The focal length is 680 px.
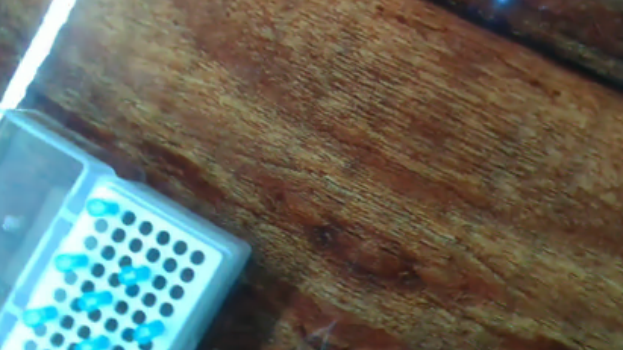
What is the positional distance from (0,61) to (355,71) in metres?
0.216

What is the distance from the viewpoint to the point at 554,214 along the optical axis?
1.257 ft

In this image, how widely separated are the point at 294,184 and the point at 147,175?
0.091m

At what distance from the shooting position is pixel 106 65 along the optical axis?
16.98 inches

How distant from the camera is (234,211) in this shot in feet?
1.350

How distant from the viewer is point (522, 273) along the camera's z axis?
0.383 metres

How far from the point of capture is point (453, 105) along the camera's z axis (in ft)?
1.307

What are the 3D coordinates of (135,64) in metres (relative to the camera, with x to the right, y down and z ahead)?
(-0.106, -0.067, 0.430)

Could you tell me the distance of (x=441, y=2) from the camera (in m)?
0.411

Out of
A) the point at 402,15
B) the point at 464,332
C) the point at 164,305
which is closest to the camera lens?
the point at 164,305

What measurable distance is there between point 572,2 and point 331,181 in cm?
17.7

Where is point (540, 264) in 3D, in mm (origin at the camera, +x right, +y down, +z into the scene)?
(131, 51, 382)

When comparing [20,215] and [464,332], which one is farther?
[20,215]

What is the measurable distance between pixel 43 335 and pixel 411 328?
0.647 feet

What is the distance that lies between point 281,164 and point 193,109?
0.212 feet

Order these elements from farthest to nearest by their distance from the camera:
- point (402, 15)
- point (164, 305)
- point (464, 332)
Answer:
point (402, 15), point (464, 332), point (164, 305)

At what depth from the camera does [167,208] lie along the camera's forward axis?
374 millimetres

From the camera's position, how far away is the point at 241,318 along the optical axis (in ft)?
1.322

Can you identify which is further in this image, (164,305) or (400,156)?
(400,156)

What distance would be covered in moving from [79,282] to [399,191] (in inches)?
7.09

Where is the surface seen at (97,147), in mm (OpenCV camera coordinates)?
(-129, -16, 429)

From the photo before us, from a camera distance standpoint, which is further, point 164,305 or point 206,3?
point 206,3

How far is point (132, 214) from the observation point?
1.198 ft
